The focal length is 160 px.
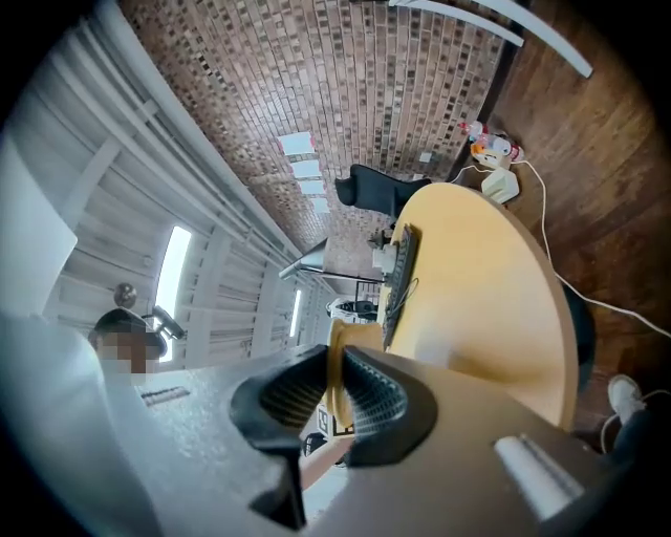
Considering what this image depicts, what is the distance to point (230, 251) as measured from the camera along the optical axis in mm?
2334

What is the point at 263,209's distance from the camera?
227.8 centimetres

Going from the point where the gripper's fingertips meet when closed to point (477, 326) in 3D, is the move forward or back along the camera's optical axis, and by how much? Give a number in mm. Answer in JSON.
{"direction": "forward", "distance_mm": 29}

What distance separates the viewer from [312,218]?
241.6 centimetres

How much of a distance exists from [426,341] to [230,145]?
6.762ft

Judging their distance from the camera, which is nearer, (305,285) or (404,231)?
(404,231)

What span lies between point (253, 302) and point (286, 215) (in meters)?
2.00

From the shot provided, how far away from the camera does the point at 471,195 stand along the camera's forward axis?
0.511 feet

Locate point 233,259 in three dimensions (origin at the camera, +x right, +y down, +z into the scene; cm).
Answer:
(-176.7, -16.2, 243.8)

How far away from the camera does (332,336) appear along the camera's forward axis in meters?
0.11

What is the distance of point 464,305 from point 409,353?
0.735 feet

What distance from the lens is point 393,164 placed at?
1283 mm

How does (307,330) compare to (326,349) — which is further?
(307,330)

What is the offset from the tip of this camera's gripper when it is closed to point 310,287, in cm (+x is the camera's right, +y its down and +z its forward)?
(-88.6, 59.6, 529.0)

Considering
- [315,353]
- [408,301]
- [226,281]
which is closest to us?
[315,353]

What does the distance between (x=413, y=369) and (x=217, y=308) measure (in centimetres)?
291.3

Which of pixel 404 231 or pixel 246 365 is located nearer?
pixel 246 365

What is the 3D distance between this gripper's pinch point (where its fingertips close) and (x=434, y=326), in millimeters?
220

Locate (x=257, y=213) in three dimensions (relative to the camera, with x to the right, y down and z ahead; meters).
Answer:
(-1.303, -0.913, 2.378)

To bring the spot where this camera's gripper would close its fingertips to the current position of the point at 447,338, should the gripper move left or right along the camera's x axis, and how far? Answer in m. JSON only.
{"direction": "right", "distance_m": 0.166}

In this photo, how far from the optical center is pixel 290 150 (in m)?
1.27

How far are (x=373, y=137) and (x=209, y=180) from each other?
1.79m

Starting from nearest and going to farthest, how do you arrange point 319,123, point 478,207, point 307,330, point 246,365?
point 246,365
point 478,207
point 319,123
point 307,330

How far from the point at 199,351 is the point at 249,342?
5.105 ft

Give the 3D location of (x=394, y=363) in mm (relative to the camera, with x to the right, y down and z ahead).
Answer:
(33, 54, 81)

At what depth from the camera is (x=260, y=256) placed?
127.92 inches

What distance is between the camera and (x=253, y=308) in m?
3.15
